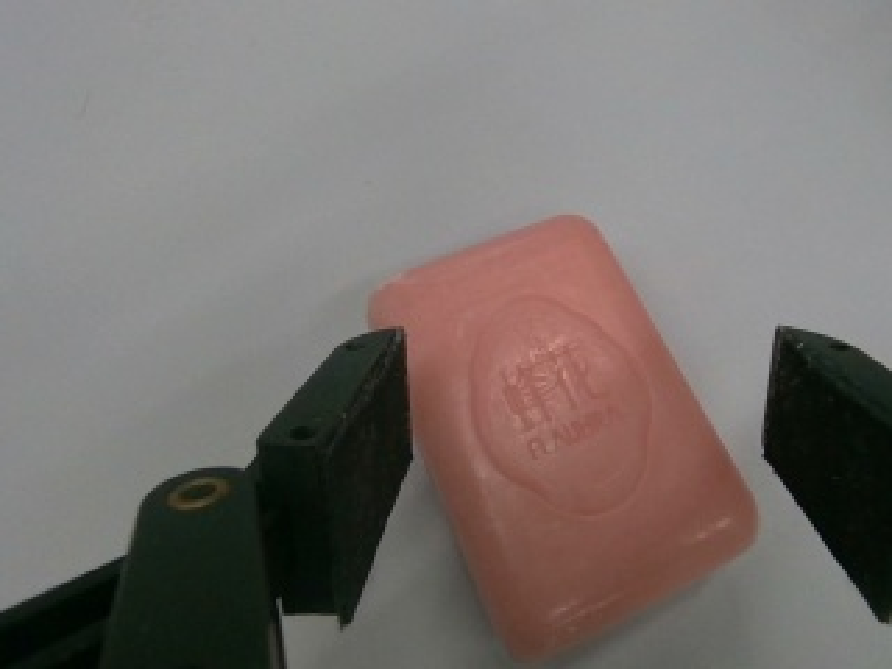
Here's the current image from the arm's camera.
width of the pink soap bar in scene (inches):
2.0
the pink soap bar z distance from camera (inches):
4.2
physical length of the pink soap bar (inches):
2.9
